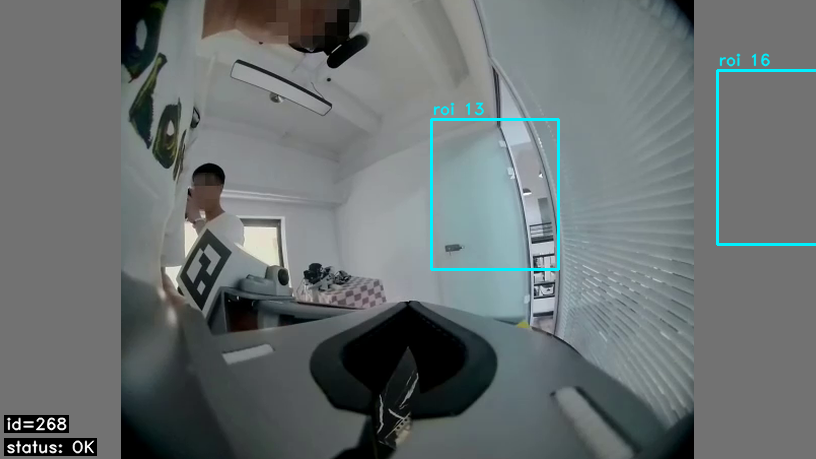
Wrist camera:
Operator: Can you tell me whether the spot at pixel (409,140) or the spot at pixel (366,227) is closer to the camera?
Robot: spot at pixel (409,140)
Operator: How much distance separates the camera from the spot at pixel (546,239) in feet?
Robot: 4.7
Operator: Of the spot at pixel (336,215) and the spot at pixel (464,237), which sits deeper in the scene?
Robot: spot at pixel (336,215)
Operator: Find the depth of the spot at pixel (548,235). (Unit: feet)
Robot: 4.7
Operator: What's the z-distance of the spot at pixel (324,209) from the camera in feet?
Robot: 9.2
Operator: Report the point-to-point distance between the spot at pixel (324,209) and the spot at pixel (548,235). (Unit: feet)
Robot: 11.9
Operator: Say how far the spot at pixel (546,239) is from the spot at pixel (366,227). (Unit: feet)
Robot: 8.4
